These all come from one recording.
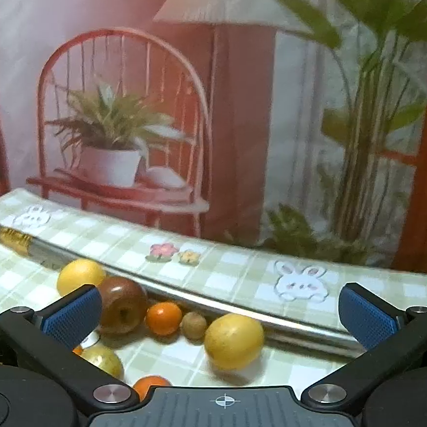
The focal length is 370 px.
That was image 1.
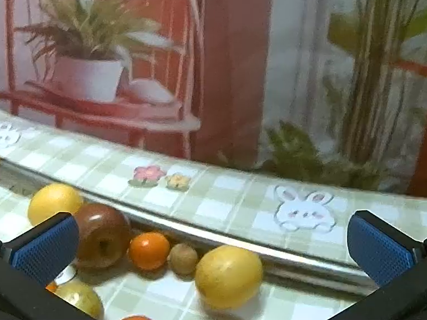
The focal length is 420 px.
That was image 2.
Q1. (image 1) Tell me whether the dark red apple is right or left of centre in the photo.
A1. left

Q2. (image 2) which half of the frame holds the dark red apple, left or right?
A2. left

